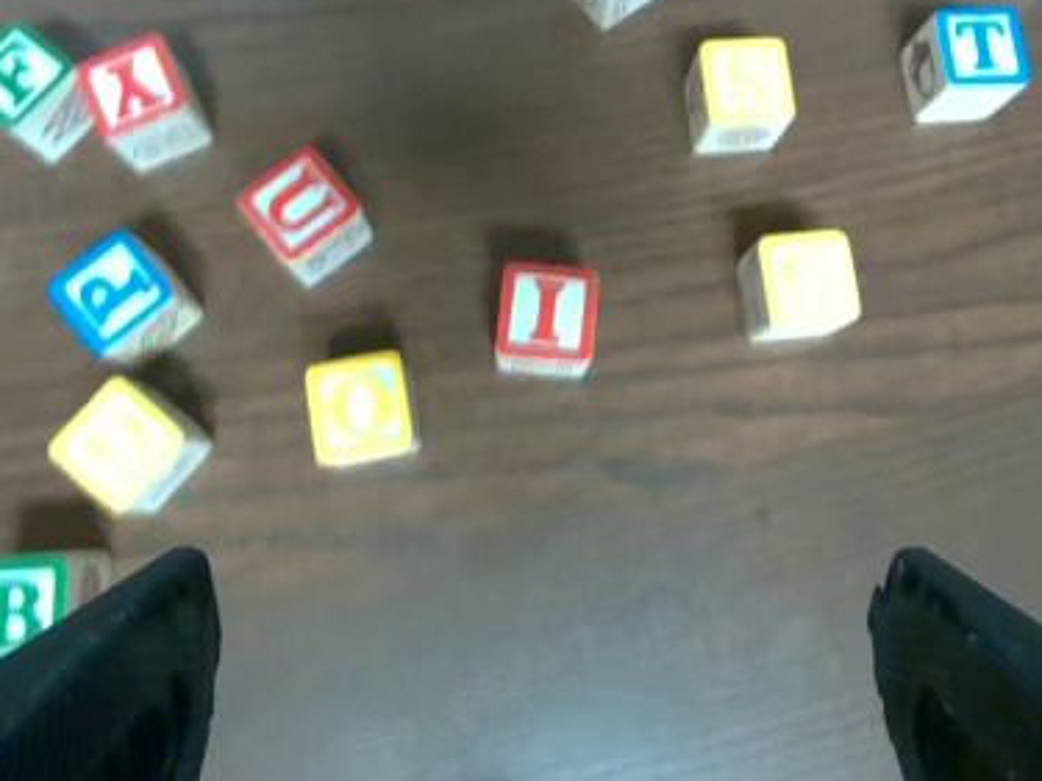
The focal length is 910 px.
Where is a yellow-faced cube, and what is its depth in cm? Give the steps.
Pixel: (357, 390)
Endpoints: (350, 357), (369, 463)
Apparent size = √((369 - 350)² + (463 - 357)²) = 108 px
Actual size ≈ 3.3 cm
Depth = focal length · actual size / apparent size = 910 · 3.3 / 108 = 27.8 cm
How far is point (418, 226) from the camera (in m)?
0.322
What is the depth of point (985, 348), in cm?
31.8
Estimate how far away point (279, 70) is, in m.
0.335
